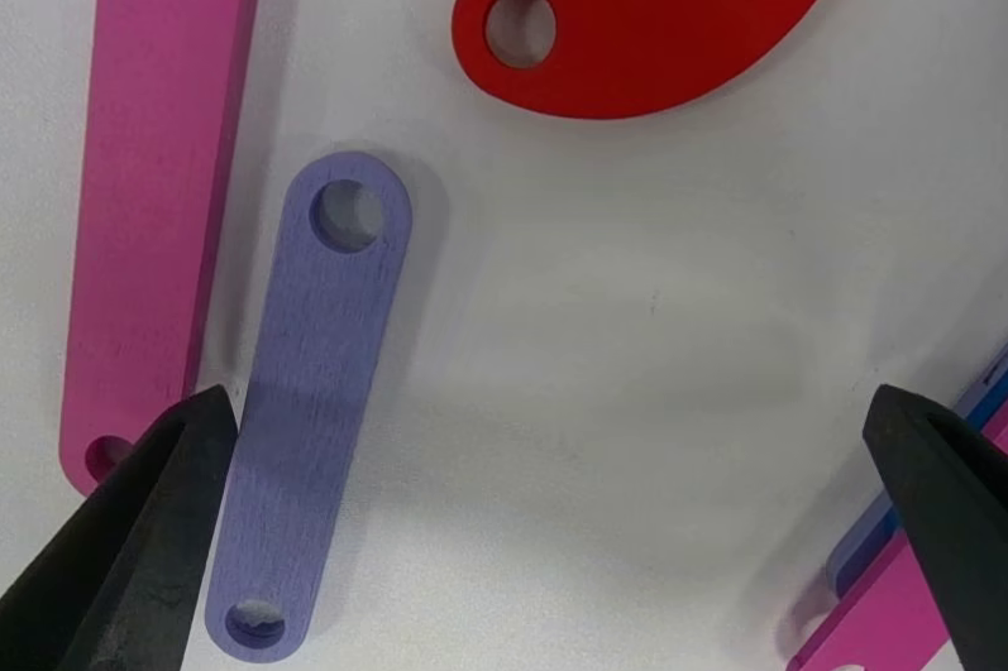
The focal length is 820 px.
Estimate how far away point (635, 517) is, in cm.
14.2
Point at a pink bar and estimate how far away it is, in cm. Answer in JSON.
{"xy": [151, 212], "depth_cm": 11.3}
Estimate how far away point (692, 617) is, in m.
0.150
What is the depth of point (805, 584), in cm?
14.8
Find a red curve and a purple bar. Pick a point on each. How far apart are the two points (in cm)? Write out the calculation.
Red curve: at (627, 47), depth ~ 10.7 cm
Purple bar: at (307, 421), depth ~ 12.9 cm
Gap across the image ~ 6.8 cm
Depth gap = 12.9 - 10.7 = 2.2 cm
Distance = sqrt(gap across the image**2 + depth gap**2) = sqrt(6.8**2 + 2.2**2) = 7.1 cm
